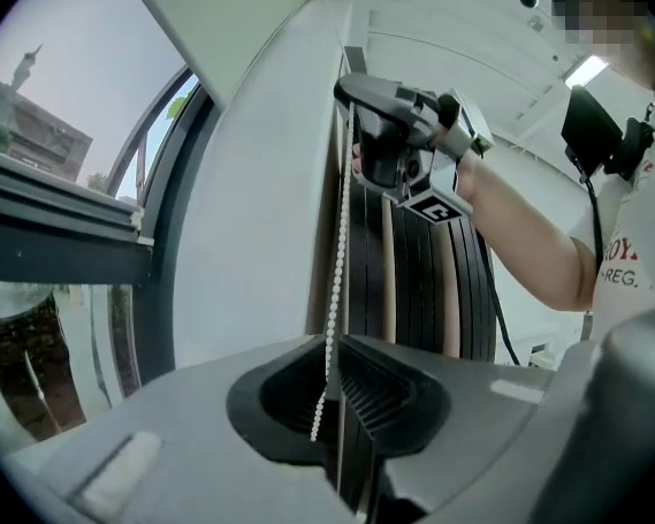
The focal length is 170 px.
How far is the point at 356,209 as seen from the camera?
29.3 cm

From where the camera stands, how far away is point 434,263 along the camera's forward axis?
390mm

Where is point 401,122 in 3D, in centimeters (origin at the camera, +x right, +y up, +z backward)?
(7.7, 14.4, -14.1)

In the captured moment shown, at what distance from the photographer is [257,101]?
0.296 meters

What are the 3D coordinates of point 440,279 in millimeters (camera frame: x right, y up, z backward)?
(279, -45, -386)

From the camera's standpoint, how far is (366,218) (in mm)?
293

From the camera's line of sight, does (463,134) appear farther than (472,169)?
No

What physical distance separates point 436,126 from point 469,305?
0.434m

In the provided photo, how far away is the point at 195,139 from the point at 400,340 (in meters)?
0.631

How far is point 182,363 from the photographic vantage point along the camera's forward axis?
274 millimetres

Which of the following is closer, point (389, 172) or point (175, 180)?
point (389, 172)

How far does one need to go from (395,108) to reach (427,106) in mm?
42

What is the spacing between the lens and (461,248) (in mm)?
387

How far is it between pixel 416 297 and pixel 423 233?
0.160m

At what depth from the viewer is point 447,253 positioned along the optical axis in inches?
15.46

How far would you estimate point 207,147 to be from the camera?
0.288m

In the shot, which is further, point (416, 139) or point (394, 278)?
point (394, 278)

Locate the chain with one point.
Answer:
(340,250)

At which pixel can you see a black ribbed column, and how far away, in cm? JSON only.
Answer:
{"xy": [438, 273], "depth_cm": 38.8}
